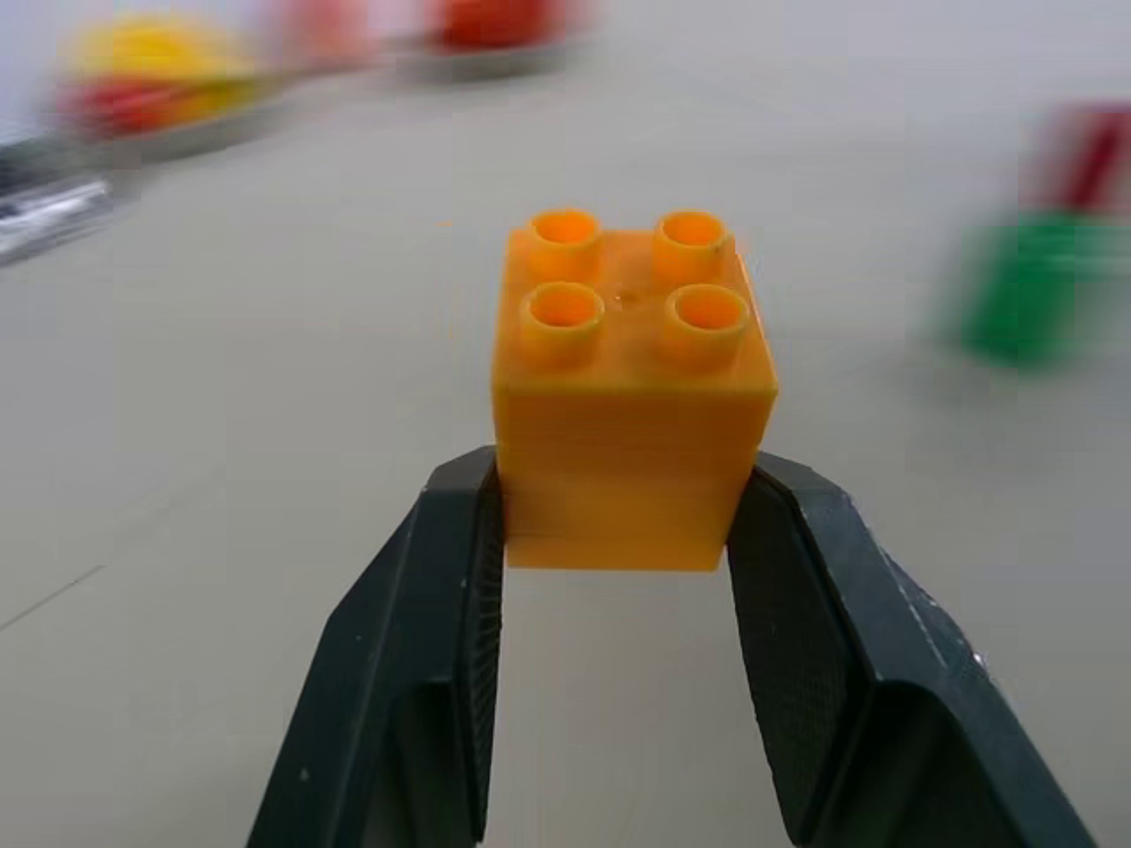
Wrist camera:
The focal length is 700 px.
**Question:** Measured side to side, is the orange-yellow cube larger than 7 cm? Reply YES or NO.
**Answer:** NO

**Question:** What is the length of the orange-yellow cube at its widest or tallest, whichever is longer in centimeters?
**Answer:** 4.7

**Question:** Can you tell how far the orange-yellow cube is from the camera in centimeters?
**Answer:** 7.9

